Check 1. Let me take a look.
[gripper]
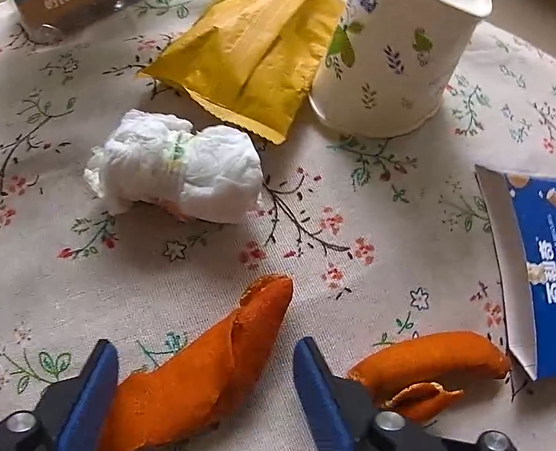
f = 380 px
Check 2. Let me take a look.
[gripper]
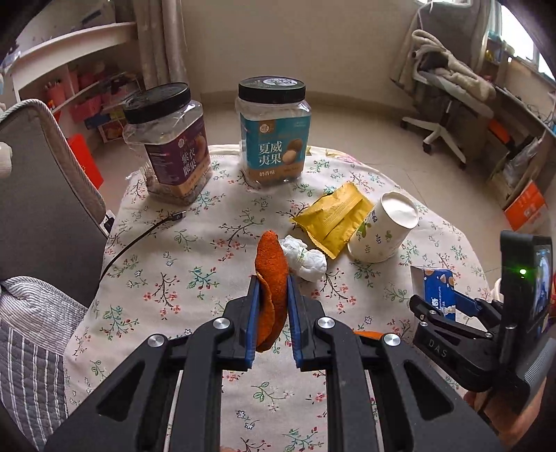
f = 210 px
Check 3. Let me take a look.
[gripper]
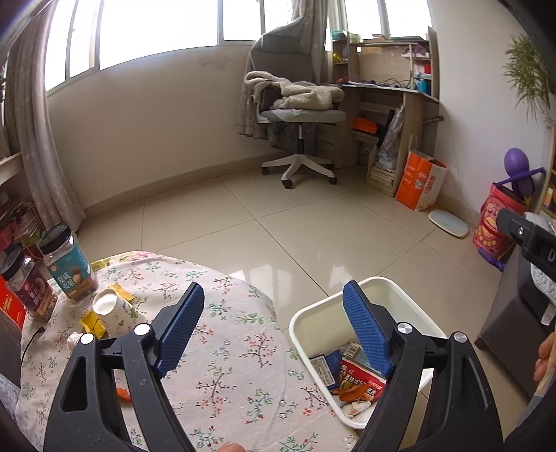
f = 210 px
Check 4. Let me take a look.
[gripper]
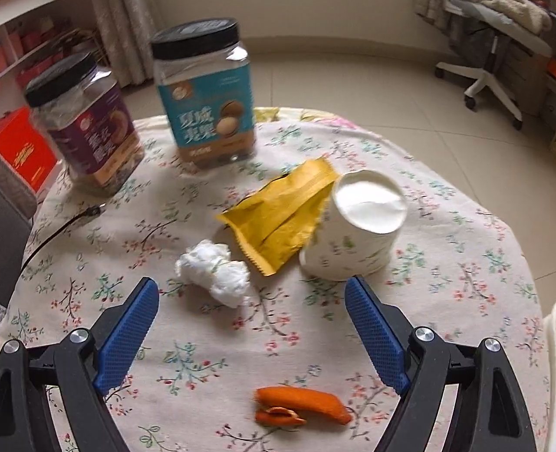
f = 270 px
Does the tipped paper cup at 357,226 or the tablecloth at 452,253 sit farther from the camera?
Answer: The tablecloth.
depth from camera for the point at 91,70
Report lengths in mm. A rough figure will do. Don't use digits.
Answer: One hundred ninety millimetres.
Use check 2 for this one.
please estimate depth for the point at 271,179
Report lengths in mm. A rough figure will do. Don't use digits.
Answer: Three hundred twenty-two millimetres.
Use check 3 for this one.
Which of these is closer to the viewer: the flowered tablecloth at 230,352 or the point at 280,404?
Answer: The point at 280,404.
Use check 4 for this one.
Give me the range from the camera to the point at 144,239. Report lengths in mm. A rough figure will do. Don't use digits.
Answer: Two hundred forty-two millimetres.
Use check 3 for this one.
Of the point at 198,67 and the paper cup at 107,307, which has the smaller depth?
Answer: The paper cup at 107,307.
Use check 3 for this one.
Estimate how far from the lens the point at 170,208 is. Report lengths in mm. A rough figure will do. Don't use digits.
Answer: One thousand two hundred eighteen millimetres.
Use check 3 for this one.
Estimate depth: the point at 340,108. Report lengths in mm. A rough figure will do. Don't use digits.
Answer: One thousand four hundred one millimetres.
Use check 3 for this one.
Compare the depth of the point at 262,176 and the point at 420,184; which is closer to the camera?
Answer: The point at 420,184.
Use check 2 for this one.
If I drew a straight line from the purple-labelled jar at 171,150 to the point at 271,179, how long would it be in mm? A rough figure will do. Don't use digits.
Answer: One hundred fifty-five millimetres.
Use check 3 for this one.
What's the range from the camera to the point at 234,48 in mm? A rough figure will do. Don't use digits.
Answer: One thousand one hundred forty-nine millimetres.
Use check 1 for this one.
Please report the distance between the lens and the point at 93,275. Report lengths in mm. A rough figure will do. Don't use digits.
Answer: One hundred thirty-four millimetres.
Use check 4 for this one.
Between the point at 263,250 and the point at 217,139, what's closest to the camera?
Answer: The point at 263,250.
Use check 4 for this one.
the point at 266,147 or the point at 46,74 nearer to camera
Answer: The point at 46,74.
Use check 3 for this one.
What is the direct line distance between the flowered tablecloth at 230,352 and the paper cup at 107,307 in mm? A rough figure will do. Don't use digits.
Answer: Two hundred millimetres.
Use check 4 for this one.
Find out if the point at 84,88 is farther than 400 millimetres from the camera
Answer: No.
